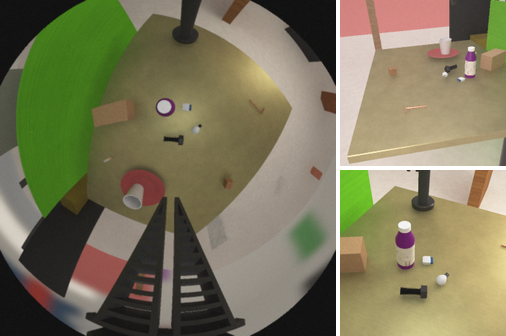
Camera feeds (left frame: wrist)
(1) What is the fingertip distance to the box near column 113, row 112? Use a full sentence.
Solution: Measured from the fingertips, the box near column 113, row 112 is 31.1 cm away.
(2) Tell me how to nudge the arm so it's aiming right at the bottle. Use a full sentence.
Solution: Relative to where the gripper currently aims, the bottle lies 1.5 cm to the left and 9.2 cm up.
(3) Is the cup right of the gripper or left of it? Use a full sentence.
Solution: Relative to the gripper, the cup is on the left.
(4) In the eye-in-hand camera, how far vertically is the bulb from the gripper's approach line? Use a full sentence.
Solution: In the tool frame, the up-or-down offset from the tool line to the bulb is 2.5 cm up.
(5) Tell me if the bolt is further right than the fingers. Answer yes or no.
Solution: yes
(6) Give the end-effector-frame move to the plug near column 186, row 107, all three parts. Use a full sentence.
Solution: The gripper-frame move from the fingertips to the plug near column 186, row 107 is 4.6 cm to the right, 9.5 cm up and 30.6 cm forward.
(7) If I want the jaws centered on the cup vertically in the wrist view, how far up or down do I go? Use a full sentence.
Solution: The vertical component of the cup's offset from the gripper axis, in the wrist image, is 26.6 cm down.
